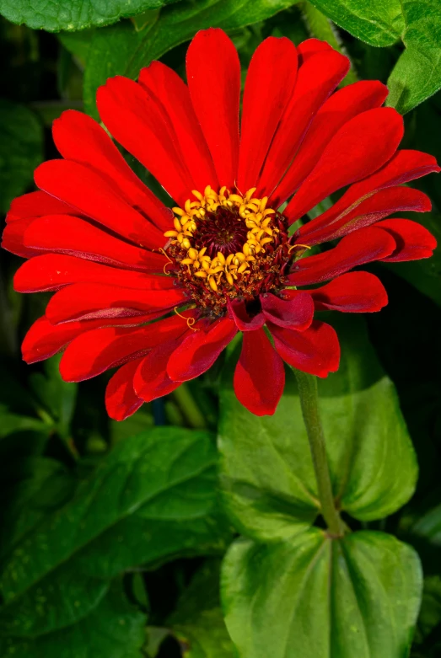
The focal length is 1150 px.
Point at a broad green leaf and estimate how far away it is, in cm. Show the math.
Location: (349, 444)
Edge pixels: (226, 505), (396, 397)
Apparent size = √((396 - 226)² + (505 - 397)²) = 201 px
Real size ≈ 4.1 cm
Depth = focal length · real size / apparent size = 1150 · 4.1 / 201 = 23.5 cm
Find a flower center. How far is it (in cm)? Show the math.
Location: (227, 247)
Edge pixels: (168, 255), (287, 238)
Apparent size = √((287 - 168)² + (255 - 238)²) = 120 px
Real size ≈ 2.3 cm
Depth = focal length · real size / apparent size = 1150 · 2.3 / 120 = 22.0 cm
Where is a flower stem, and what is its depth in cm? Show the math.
Location: (319, 449)
Edge pixels: (298, 370), (336, 535)
Apparent size = √((336 - 298)² + (535 - 370)²) = 169 px
Real size ≈ 3.1 cm
Depth = focal length · real size / apparent size = 1150 · 3.1 / 169 = 21.1 cm
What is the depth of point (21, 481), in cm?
29.1
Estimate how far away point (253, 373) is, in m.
0.185
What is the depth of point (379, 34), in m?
0.198
